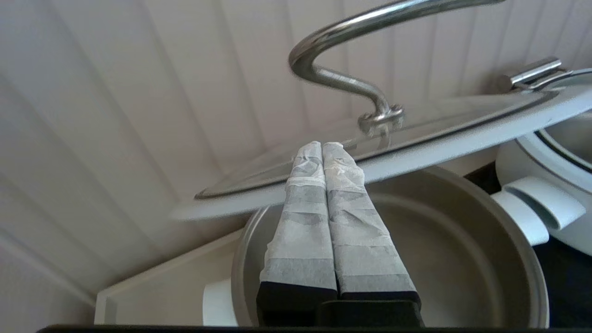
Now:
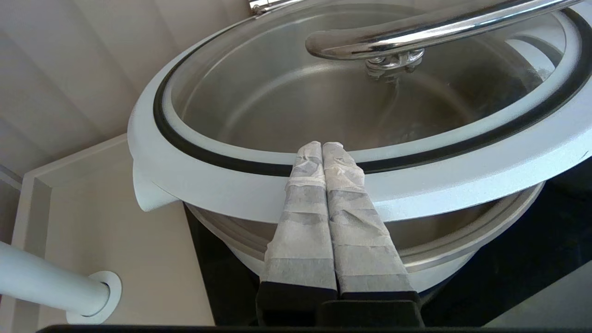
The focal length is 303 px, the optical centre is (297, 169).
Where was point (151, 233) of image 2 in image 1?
out of view
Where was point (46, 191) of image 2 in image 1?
[115, 308]
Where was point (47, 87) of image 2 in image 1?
[128, 225]
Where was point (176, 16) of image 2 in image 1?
[232, 166]
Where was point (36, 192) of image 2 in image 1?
[108, 311]
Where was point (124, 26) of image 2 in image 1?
[192, 178]
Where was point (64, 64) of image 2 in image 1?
[144, 208]
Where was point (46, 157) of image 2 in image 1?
[116, 275]
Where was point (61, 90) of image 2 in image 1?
[138, 226]
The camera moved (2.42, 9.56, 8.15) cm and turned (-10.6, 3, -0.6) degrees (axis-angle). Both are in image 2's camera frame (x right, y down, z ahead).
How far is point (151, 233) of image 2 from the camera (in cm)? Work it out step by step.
Same point in image 1: out of view, so can't triangulate
Depth by eye ≈ 34.6 cm
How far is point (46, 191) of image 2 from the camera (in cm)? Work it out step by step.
Same point in image 1: (115, 308)
Lens distortion: small
Corrected for the turn = (115, 308) rotated by (10.6, -3, 0.6) degrees = (104, 246)
Shift in x = 104 − 46 = 58 px
Pixels from centre = 104 − 297 = -193 px
Depth = (focal length × move right − pixels from centre × move ahead) / shift = (303 × 2.42 − (-193) × 8.15) / 58 = (733.26 − (-1572.95)) / 58 = 2306.21 / 58 = 39.8 cm
